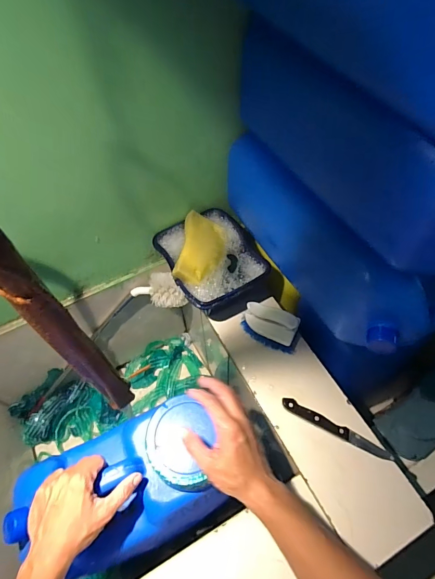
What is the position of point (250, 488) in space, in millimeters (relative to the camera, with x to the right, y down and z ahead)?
(38, 230, 403)

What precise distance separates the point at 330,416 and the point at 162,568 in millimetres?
325

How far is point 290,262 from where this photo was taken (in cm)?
56.9

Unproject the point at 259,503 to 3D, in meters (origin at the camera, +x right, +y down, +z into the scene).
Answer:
(0.048, 0.243, 0.397)

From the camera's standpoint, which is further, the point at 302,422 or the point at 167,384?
the point at 167,384

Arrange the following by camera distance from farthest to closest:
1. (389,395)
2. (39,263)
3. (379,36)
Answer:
(389,395) → (39,263) → (379,36)

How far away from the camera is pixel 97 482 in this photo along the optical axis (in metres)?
0.460

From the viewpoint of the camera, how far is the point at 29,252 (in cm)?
58.3

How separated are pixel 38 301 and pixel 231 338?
15.54 inches

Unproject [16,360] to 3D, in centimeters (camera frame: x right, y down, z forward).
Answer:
(-56.9, 20.1, 98.7)

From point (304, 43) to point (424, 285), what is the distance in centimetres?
31.3

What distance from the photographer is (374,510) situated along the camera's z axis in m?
0.505

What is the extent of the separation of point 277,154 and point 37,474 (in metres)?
0.586

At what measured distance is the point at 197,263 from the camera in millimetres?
637

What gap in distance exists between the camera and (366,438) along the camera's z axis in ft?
1.805

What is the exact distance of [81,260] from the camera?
2.180 ft

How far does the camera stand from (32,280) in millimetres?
303

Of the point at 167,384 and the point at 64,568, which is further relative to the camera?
the point at 167,384

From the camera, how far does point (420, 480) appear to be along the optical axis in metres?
0.645

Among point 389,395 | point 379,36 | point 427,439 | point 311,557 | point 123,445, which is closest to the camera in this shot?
point 379,36

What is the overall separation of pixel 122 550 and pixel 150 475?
10.9 cm

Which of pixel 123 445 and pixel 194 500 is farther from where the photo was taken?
pixel 123 445

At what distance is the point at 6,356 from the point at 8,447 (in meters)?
0.239
